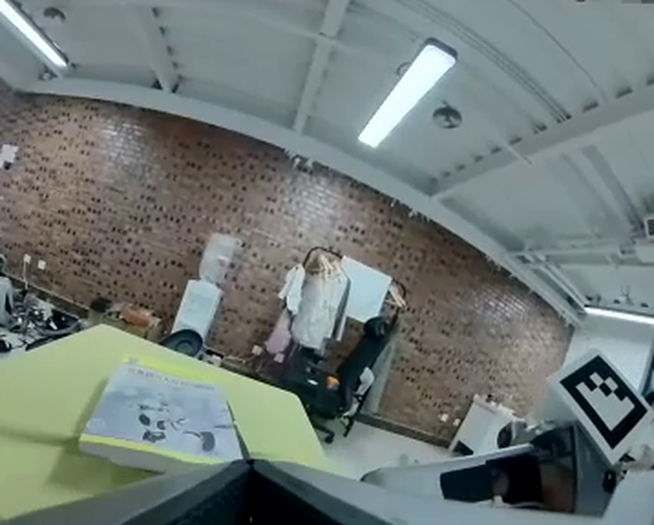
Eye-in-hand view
- depth reading for the book @ 163,416 (m): 0.3
- est. distance the book @ 163,416 to the surface at 408,152 (m): 3.4
- d(the surface at 220,227, the surface at 17,359) (m): 2.6
- which farther the surface at 17,359 or the surface at 22,178: surface at 22,178
